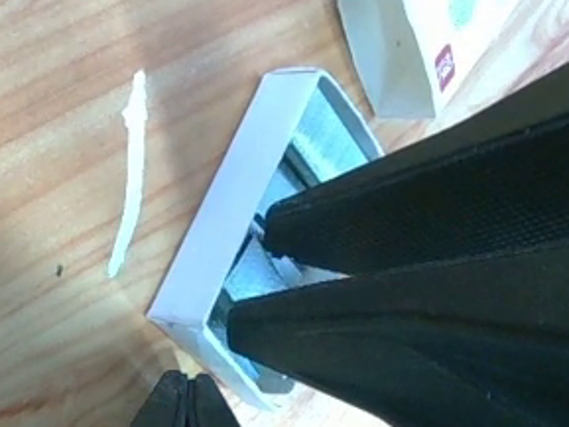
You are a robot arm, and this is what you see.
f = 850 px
Relative to the camera, the tray near [229, 199] sits at a depth of 15.2 cm.
In the depth comparison of the point at [231, 160] and the point at [18, 276], the closer one is the point at [18, 276].
From the viewpoint of this photo, the point at [365, 227] is 14.2 cm away.
The z-distance from the camera to the point at [130, 217] is 14.2 cm.
The segment joining the point at [134, 294] and the point at [414, 410] has a length of 5.0 cm.
The distance separating the point at [130, 217] and the tray near [229, 199] is roughly 1.9 cm.
